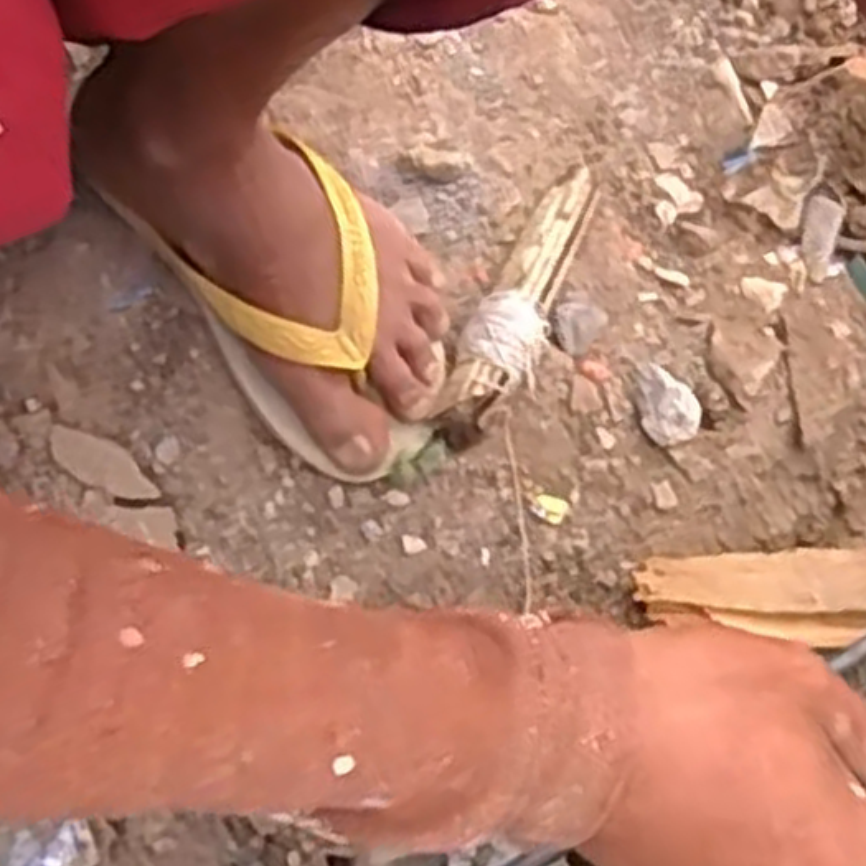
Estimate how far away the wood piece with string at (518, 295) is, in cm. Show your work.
Opposite edges: (585, 165), (451, 448)
Actual span ≈ 15.4 cm
Span in pixels = √((585 - 451)² + (448 - 165)²) = 313 px
Focal length ≈ 1190 px
Distance = focal length × actual span / span in pixels = 1190 × 15.4 / 313 = 58.5 cm
